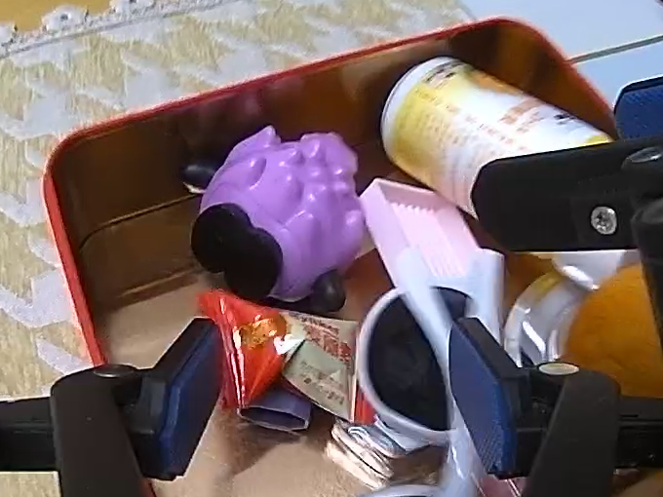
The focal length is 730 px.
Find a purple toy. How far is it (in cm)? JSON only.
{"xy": [281, 221], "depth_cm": 21.4}
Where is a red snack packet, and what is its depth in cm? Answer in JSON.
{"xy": [253, 331], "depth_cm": 19.3}
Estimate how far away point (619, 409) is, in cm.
8.5
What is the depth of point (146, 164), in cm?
23.2
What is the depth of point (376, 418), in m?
0.199
